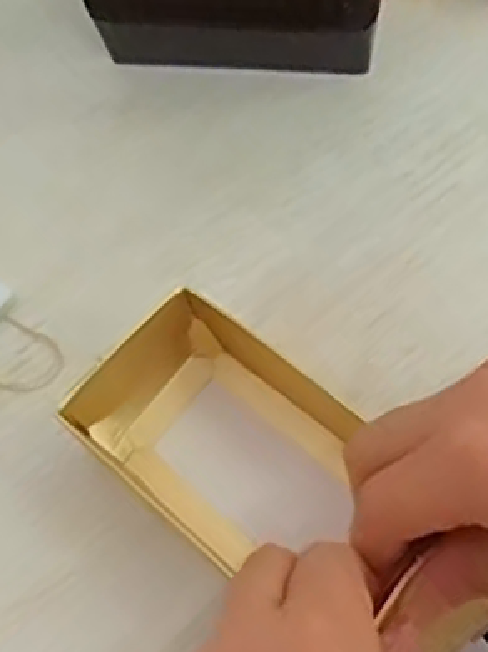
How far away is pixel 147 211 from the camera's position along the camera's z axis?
358 mm

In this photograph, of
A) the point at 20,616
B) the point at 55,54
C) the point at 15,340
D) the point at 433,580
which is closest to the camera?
the point at 433,580

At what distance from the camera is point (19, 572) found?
298 mm

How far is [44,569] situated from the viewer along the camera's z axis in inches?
11.71

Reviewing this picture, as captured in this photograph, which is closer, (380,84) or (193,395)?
(193,395)

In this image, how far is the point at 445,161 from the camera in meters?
0.347

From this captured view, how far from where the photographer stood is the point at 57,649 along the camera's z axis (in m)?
0.285

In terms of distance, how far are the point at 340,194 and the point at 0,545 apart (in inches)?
6.50

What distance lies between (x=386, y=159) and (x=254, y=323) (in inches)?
3.22

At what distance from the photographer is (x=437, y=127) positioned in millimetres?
356

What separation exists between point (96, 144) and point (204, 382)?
0.115m

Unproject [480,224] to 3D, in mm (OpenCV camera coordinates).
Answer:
(84, -36, 330)

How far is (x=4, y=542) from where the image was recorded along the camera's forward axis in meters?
0.303

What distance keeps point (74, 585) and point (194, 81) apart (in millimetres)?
202

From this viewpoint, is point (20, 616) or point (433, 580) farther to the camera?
point (20, 616)

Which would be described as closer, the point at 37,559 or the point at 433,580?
the point at 433,580

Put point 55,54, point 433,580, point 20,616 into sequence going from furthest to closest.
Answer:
1. point 55,54
2. point 20,616
3. point 433,580

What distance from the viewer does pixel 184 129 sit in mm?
374

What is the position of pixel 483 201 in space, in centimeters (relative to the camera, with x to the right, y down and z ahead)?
(8.7, -4.5, 33.6)

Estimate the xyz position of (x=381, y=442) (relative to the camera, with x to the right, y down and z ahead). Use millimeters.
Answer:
(37, 31, 252)

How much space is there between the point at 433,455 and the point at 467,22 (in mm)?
222

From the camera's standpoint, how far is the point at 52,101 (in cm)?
38.5

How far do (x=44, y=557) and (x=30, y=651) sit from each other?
2.7 centimetres
